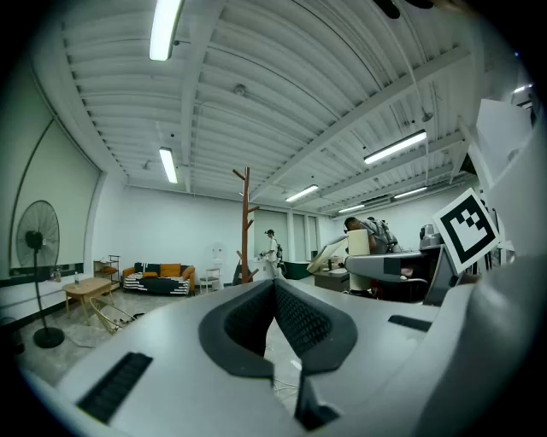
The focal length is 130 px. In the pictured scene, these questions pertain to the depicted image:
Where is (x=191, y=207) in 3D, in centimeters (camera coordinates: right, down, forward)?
(-361.8, -44.1, 507.4)

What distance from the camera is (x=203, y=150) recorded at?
300.6 cm

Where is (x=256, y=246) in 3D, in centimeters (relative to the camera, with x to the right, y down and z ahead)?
(-89.8, 143.4, 637.2)

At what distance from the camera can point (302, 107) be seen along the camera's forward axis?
2035mm

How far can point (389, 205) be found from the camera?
6253 millimetres

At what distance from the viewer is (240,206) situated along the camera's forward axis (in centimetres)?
626.1

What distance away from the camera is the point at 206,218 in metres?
5.306

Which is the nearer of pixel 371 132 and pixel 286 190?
pixel 371 132

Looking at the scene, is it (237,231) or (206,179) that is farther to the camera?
(237,231)

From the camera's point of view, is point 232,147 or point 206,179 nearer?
point 232,147

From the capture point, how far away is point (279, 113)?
215.5 cm

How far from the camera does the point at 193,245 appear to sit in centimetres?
482.9

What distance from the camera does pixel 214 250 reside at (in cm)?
521.0

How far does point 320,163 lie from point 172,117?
163.38 inches

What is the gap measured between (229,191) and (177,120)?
3.860m

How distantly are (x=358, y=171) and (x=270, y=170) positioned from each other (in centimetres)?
339.9

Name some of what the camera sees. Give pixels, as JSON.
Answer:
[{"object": "coat rack", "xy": [245, 224]}]

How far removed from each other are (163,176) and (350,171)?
7.067 metres
